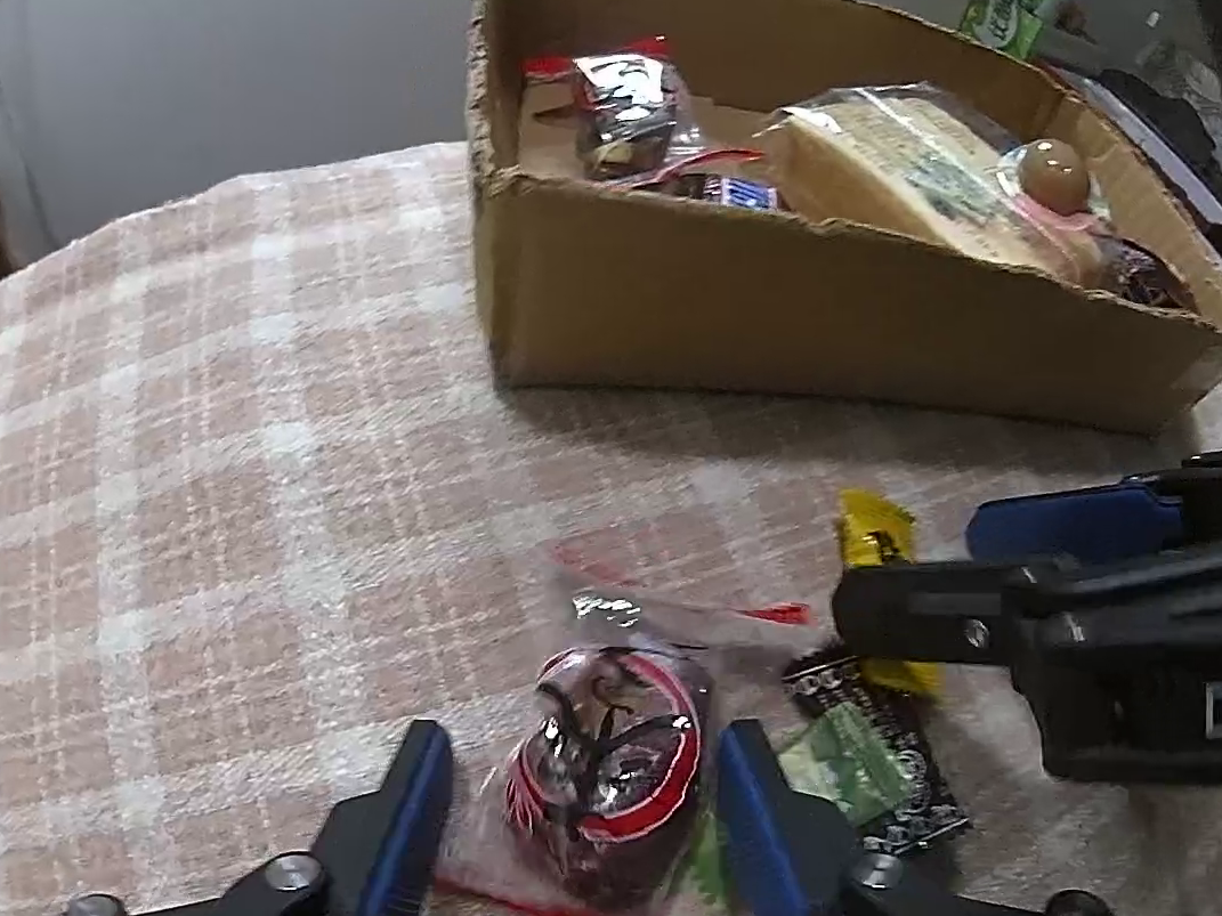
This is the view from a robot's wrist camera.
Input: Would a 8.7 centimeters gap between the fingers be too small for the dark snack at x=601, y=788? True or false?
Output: False
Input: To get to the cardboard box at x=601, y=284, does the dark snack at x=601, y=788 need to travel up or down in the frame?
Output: Up
